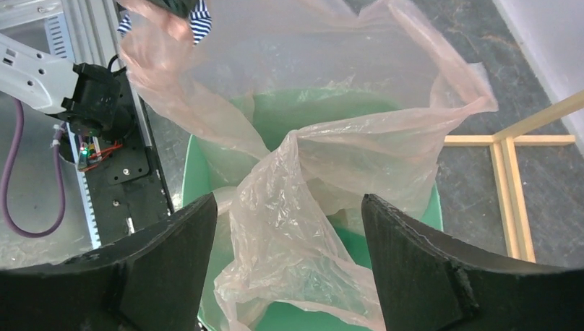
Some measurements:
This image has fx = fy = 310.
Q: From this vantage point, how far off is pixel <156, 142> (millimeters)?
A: 532 millimeters or so.
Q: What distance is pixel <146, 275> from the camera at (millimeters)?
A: 78 millimeters, roughly.
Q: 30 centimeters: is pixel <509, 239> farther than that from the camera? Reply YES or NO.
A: YES.
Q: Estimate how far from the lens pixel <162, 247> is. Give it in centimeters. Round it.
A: 9 centimeters, roughly.
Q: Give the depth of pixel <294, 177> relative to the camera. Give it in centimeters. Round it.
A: The camera is 16 centimeters from pixel <294, 177>.
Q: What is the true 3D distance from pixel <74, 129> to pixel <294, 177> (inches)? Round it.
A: About 16 inches apart.
